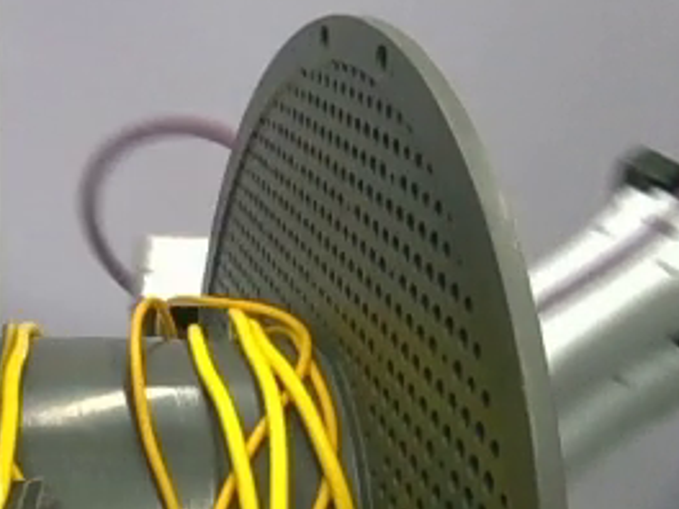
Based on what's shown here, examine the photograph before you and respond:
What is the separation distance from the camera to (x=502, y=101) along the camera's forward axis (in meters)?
0.79

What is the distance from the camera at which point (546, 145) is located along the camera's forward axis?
79.9 cm

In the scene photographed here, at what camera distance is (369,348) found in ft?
0.56

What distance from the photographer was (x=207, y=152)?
2.692 feet

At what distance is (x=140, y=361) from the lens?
178mm

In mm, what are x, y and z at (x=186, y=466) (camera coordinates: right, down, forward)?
(-23, 33, 170)

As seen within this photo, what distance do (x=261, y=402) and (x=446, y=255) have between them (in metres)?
0.04

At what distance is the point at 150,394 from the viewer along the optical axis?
0.18 m

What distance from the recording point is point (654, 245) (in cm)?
57.1

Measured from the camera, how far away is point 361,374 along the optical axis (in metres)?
0.17

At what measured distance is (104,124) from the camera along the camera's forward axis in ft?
2.69

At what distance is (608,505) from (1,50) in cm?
56.6

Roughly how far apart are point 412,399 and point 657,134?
2.177 ft

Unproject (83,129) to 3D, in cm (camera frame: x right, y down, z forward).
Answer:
(-19.0, -9.4, 82.5)

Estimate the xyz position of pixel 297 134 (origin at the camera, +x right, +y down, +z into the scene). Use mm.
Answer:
(-8, -21, 200)

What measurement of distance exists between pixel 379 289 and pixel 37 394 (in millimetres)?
55

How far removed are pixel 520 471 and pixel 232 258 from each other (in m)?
0.10

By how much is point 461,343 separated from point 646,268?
1.397 feet
